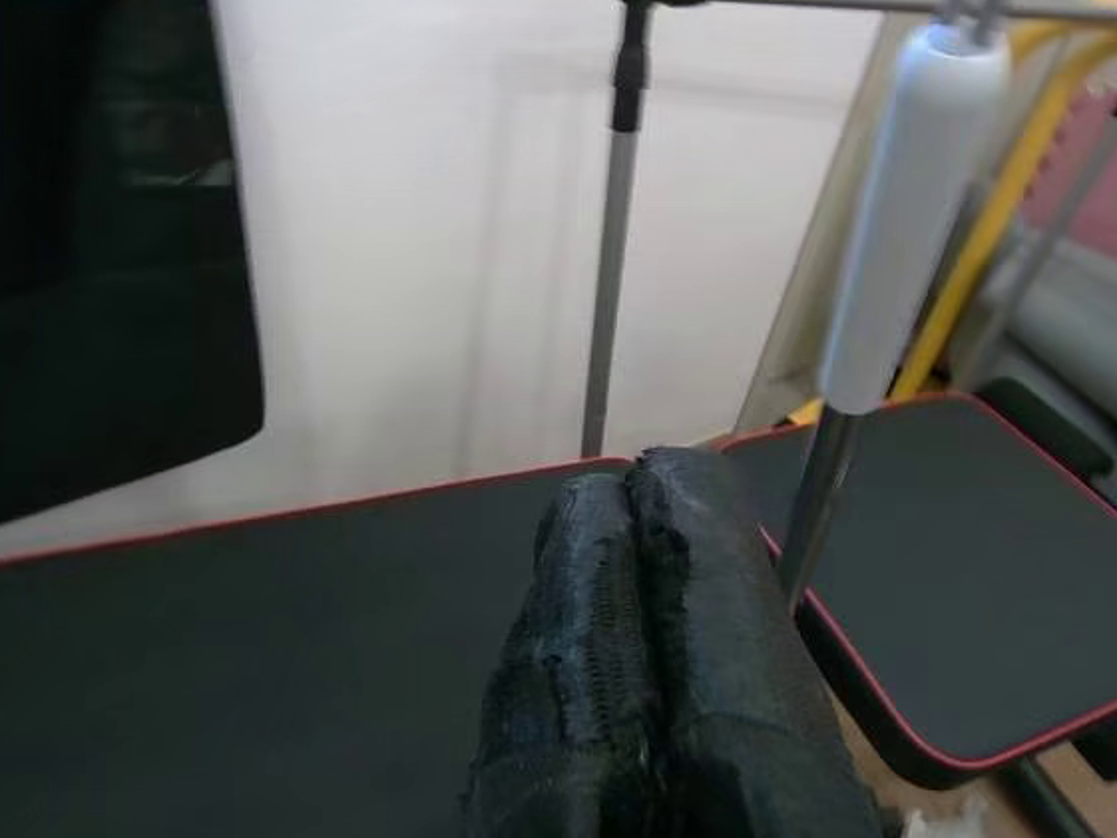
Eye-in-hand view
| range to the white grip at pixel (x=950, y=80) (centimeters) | 19.4 |
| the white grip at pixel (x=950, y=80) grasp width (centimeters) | 2.5 |
